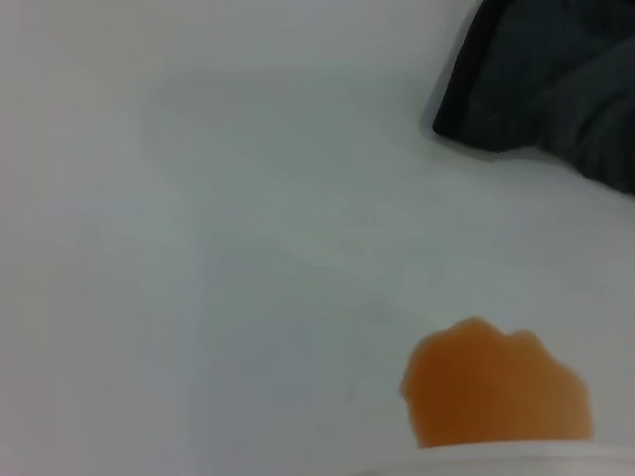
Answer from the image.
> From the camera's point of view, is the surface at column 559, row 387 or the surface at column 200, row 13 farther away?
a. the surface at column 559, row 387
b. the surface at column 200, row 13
b
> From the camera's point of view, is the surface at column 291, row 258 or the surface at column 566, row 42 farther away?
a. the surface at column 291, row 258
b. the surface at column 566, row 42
b
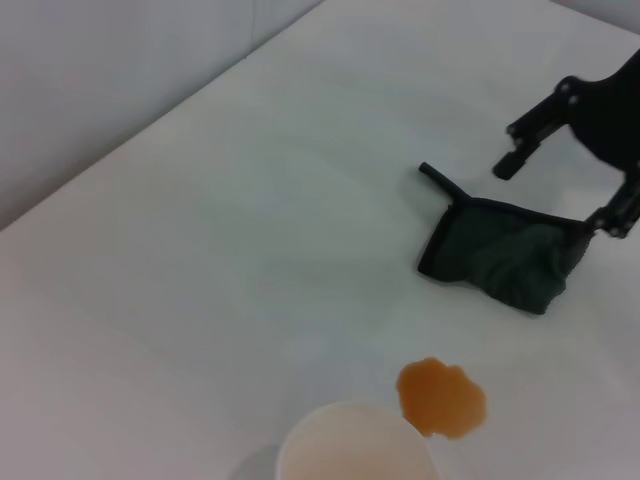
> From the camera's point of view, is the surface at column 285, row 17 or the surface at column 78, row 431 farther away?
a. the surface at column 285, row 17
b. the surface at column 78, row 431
a
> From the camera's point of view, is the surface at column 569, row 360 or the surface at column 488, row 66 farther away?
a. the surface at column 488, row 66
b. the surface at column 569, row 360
a
